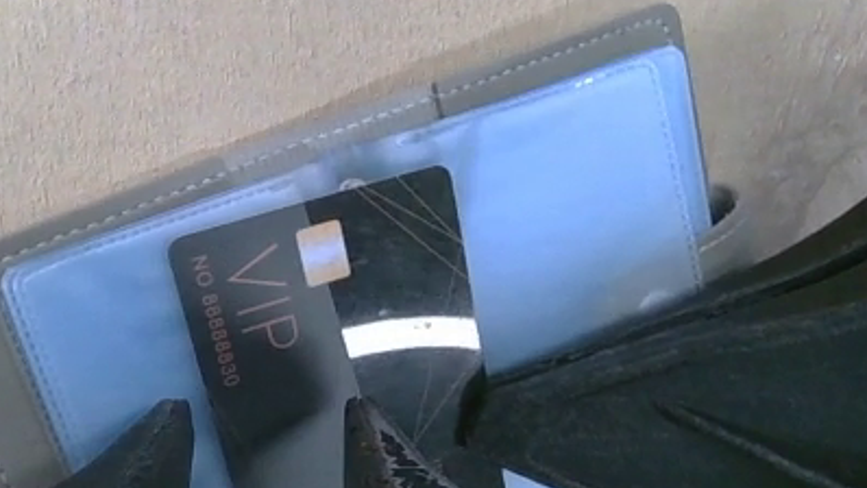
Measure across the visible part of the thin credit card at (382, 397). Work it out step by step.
Physical size ≈ 5.1 cm
Endpoints: (222, 442), (476, 371)
Size in the image = √((476 − 222)² + (442 − 371)²) = 264 px
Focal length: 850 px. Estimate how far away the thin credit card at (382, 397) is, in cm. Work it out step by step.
Distance from the camera = focal length × physical size / size in the image = 850 × 5.1 / 264 = 16.4 cm
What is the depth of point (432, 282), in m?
0.162
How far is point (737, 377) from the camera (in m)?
0.148
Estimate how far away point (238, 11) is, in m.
0.150
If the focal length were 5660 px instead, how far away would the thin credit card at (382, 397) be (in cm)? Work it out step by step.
Distance from the camera = focal length × physical size / size in the image = 5660 × 5.1 / 264 = 109.3 cm
